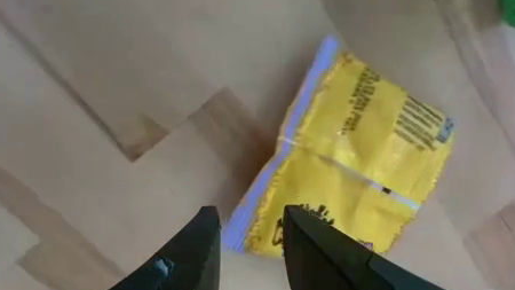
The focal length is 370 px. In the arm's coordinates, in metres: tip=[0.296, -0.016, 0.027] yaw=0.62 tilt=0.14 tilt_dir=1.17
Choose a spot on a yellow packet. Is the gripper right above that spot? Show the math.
Yellow packet: at (355, 157)
Where the gripper would land: (245, 195)
Error right in the image ≈ 0.042 m
Error up in the image ≈ 0.012 m
Image right, in the arm's axes = (cos(yaw), sin(yaw)) = (cos(0.62), sin(0.62)) = (0.814, 0.581)
Image up, in the arm's axes = (-sin(yaw), cos(yaw)) = (-0.581, 0.814)
Move = error right × image right + error up × image up = 0.042 × (0.814, 0.581) + 0.012 × (-0.581, 0.814) = (0.027, 0.034) m
Goal = tip + move = (0.296, -0.016) + (0.027, 0.034) = (0.323, 0.018) m
Length of the move = √(0.027² + 0.034²) = 0.043 m
Lined up (within 0.02 m)? 0.043 ≥ 0.02, so no
